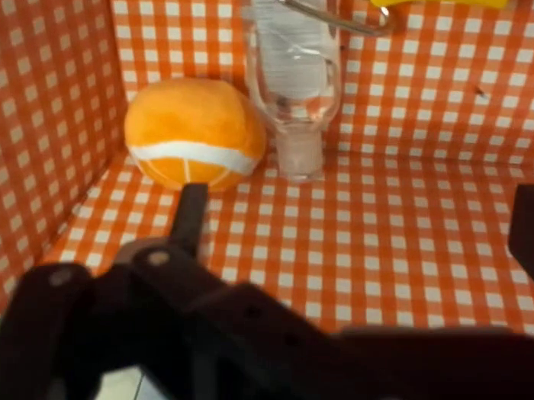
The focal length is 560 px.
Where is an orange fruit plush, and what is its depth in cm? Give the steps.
Pixel: (192, 126)
Opposite edges: (124, 131), (265, 136)
Size in the image = sqrt((265 - 124)**2 + (136 - 131)**2) = 141 px
Physical size ~ 5.6 cm
Depth = focal length * physical size / size in the image = 560 * 5.6 / 141 = 22.2 cm
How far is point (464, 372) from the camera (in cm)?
8.6
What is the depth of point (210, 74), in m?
0.241
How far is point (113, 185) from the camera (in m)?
0.239
